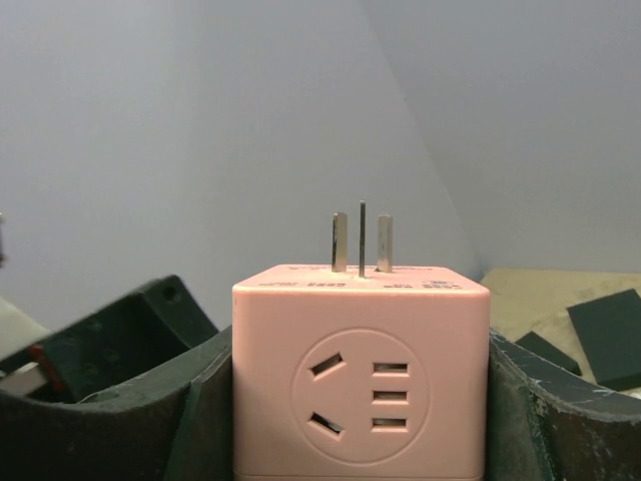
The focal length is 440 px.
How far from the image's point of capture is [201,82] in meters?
0.600

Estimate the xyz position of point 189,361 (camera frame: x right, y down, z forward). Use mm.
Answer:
(-28, 27, 99)

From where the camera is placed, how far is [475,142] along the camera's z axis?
2.405 ft

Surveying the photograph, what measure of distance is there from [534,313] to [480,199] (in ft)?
0.757

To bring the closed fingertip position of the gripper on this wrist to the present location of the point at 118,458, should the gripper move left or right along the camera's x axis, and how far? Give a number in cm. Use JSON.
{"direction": "left", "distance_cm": 4.1}

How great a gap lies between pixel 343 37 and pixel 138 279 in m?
0.489

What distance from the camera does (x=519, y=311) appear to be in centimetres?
72.5

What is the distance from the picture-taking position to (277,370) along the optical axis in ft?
0.320

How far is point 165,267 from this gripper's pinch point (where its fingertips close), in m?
0.477

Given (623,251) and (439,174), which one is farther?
(439,174)

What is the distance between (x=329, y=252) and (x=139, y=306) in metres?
0.513

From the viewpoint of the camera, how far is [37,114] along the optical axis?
0.508 meters

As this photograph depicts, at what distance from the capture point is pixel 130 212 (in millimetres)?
555

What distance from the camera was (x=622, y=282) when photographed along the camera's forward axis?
2.130 ft

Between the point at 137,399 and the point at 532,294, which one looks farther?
the point at 532,294

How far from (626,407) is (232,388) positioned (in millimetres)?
80

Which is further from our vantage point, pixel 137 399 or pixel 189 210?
pixel 189 210

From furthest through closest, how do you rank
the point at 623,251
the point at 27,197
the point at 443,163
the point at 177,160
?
the point at 443,163 → the point at 623,251 → the point at 177,160 → the point at 27,197

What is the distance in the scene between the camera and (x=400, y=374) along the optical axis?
0.095 metres

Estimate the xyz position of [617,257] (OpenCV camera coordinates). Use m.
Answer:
(0.483, 0.027, 0.656)

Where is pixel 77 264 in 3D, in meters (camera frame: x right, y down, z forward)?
(-0.275, 0.027, 0.526)

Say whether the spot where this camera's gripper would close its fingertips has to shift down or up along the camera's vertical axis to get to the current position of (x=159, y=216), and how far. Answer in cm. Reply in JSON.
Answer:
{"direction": "up", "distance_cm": 5.8}

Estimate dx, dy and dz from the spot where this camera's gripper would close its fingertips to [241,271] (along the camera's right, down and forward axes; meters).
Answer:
(-0.123, 0.015, 0.482)

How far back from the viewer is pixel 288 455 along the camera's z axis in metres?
0.098

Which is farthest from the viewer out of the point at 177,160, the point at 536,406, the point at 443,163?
the point at 443,163

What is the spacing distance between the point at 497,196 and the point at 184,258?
53.9cm

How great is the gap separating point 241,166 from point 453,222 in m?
0.448
